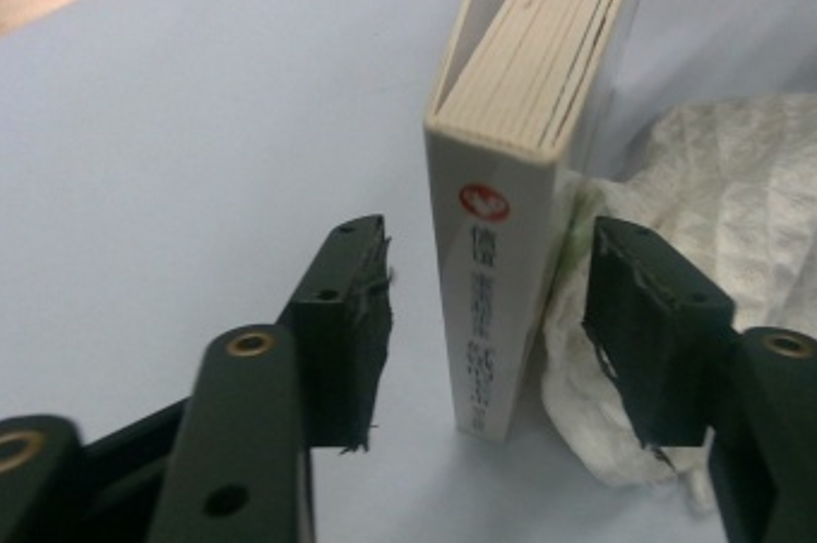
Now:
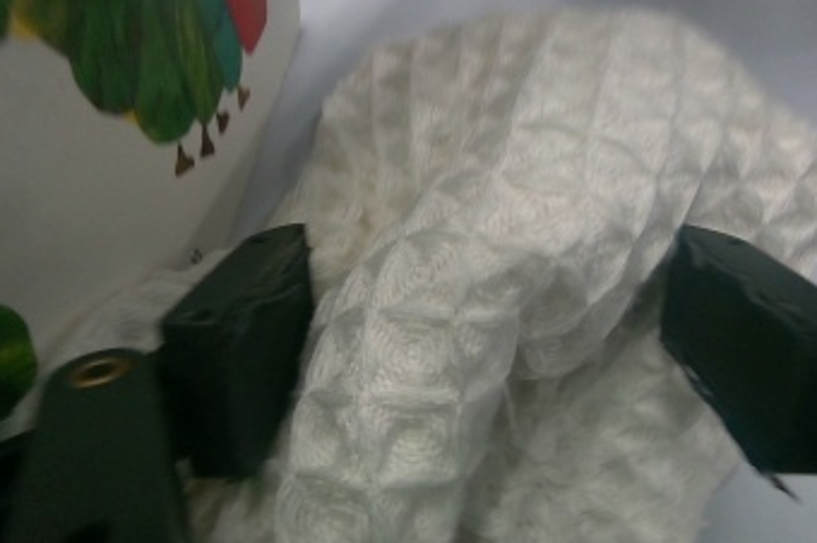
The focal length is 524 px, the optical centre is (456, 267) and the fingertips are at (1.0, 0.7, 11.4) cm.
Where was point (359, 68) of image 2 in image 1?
[676, 115]
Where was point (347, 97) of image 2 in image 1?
[664, 131]
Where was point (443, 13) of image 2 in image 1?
[710, 87]
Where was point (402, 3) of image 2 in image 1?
[679, 80]
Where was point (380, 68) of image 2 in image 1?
[687, 116]
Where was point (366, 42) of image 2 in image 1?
[656, 102]
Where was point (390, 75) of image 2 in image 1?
[695, 121]
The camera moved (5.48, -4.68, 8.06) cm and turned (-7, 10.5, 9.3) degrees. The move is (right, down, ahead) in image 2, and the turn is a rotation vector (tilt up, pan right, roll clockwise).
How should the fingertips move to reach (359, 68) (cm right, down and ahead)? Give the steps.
Same point in image 1: (676, 115)
Lens distortion: small
Without the rotation = (676, 115) rotated by (7, -10.5, -9.3) degrees = (546, 27)
Parallax in x = 546 − 359 = 187 px
Pixels from centre = 546 − 456 = 90 px
Depth = (focal length × move right − pixels from centre × move ahead) / parallax = (524 × 5.48 − 90 × 8.06) / 187 = (2871.52 − 725.4) / 187 = 2146.12 / 187 = 11.5 cm
Right of the camera = (x − centre x) × depth / focal length = (359 − 456) × 11.5 / 524 = -2.1 cm
Down from the camera = (y − centre y) × depth / focal length = (68 − 267) × 11.5 / 524 = -4.4 cm
Offset = (right, down, depth) − fingertips = (-2.1, -4.4, 11.5) − (1.0, 0.7, 11.4) = (-3.1, -5.1, 0.1) cm
Is that point where the fingertips would close? no
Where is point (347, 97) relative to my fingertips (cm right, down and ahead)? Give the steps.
Same point in image 1: (664, 131)
Lens distortion: small
Without the rotation = (664, 131) rotated by (7, -10.5, -9.3) degrees = (537, 45)
Parallax in x = 537 − 347 = 190 px
Pixels from centre = 537 − 456 = 81 px
Depth = (focal length × move right − pixels from centre × move ahead) / parallax = (524 × 5.48 − 81 × 8.06) / 190 = (2871.52 − 652.86) / 190 = 2218.66 / 190 = 11.7 cm
Right of the camera = (x − centre x) × depth / focal length = (347 − 456) × 11.7 / 524 = -2.4 cm
Down from the camera = (y − centre y) × depth / focal length = (97 − 267) × 11.7 / 524 = -3.8 cm
Offset = (right, down, depth) − fingertips = (-2.4, -3.8, 11.7) − (1.0, 0.7, 11.4) = (-3.4, -4.5, 0.3) cm
Is that point where the fingertips would close? no
